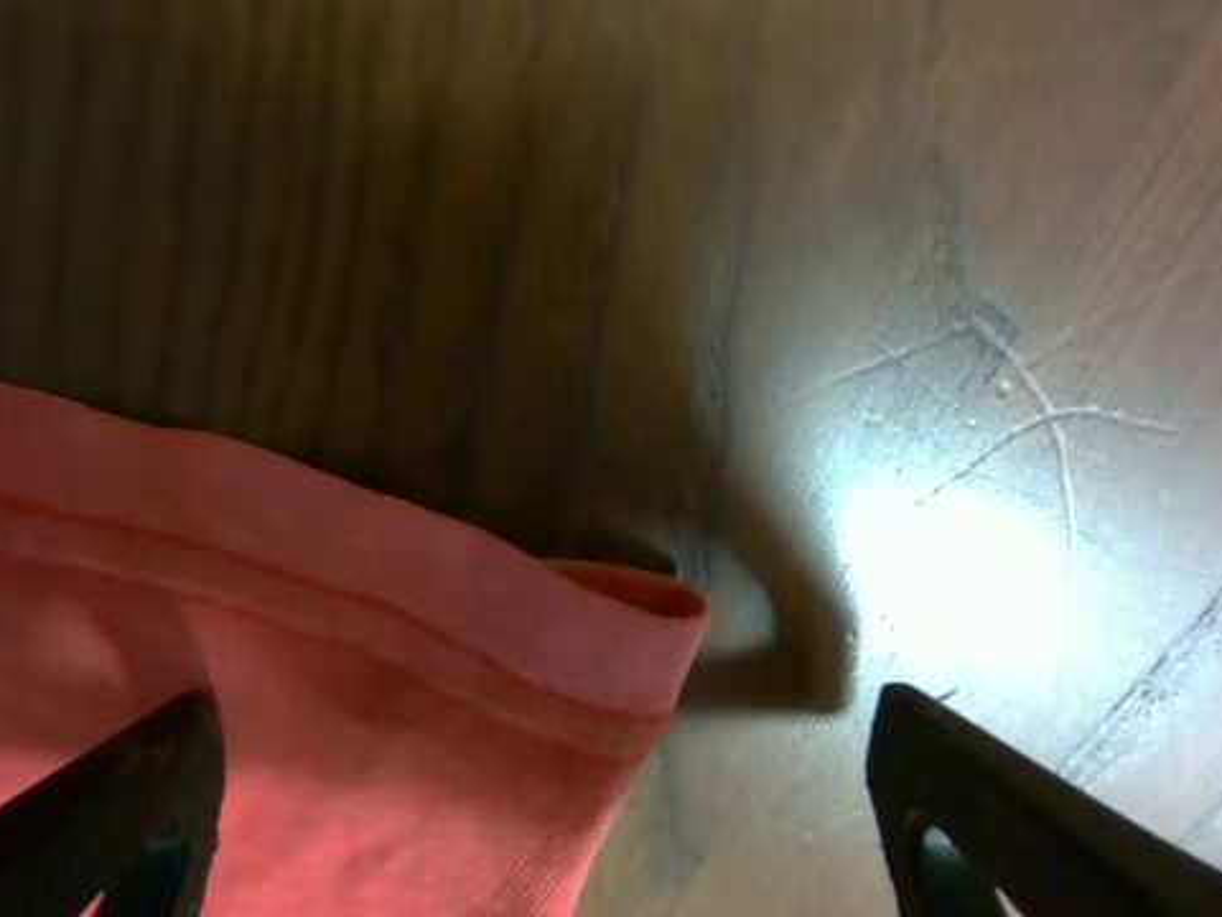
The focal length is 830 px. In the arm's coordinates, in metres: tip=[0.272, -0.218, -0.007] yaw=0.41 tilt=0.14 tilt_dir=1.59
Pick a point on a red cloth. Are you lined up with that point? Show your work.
Red cloth: at (24, 561)
Going straight down, the gripper lands at: (538, 758)
Gap right in the image ≈ -0.055 m
Gap up in the image ≈ 0.024 m
Image right, in the arm's axes = (cos(yaw), sin(yaw)) = (cos(0.41), sin(0.41)) = (0.917, 0.399)
Image up, in the arm's axes = (-sin(yaw), cos(yaw)) = (-0.399, 0.917)
Move = gap right × image right + gap up × image up = -0.055 × (0.917, 0.399) + 0.024 × (-0.399, 0.917) = (-0.060, 0.000) m
Goal = tip + move = (0.272, -0.218) + (-0.060, 0.000) = (0.212, -0.218) m
Length of the move = √((-0.060)² + 0.000²) = 0.060 m
Lined up (within 0.02 m)? 0.060 ≥ 0.02, so no
